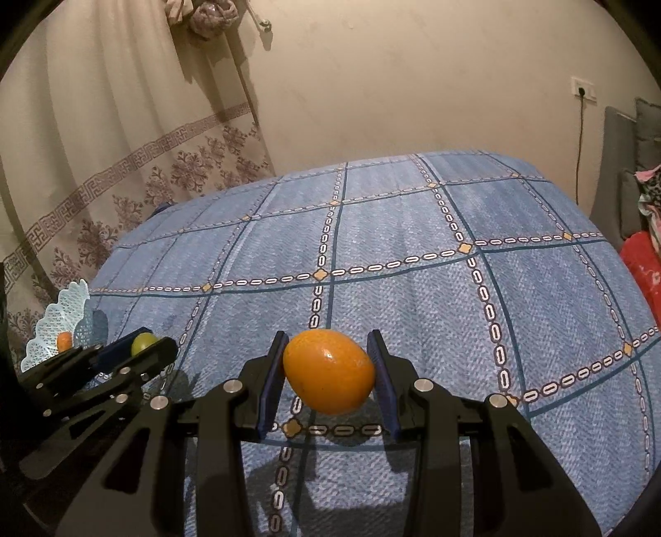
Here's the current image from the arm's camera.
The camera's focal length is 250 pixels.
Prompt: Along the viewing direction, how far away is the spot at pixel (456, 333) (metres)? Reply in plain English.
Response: The camera sees the spot at pixel (456, 333) at a depth of 0.146 metres.

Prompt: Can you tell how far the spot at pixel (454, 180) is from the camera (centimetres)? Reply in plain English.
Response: The spot at pixel (454, 180) sits 27.9 centimetres from the camera.

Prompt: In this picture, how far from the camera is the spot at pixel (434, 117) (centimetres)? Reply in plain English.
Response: The range from the camera to the spot at pixel (434, 117) is 80.6 centimetres.

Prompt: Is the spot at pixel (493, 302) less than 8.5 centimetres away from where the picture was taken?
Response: no

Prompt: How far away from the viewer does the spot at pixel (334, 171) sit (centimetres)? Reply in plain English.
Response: Relative to the camera, the spot at pixel (334, 171) sits at a depth of 40.9 centimetres.

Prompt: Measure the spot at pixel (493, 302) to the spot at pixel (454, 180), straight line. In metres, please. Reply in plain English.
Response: From the spot at pixel (493, 302) to the spot at pixel (454, 180) it is 0.196 metres.

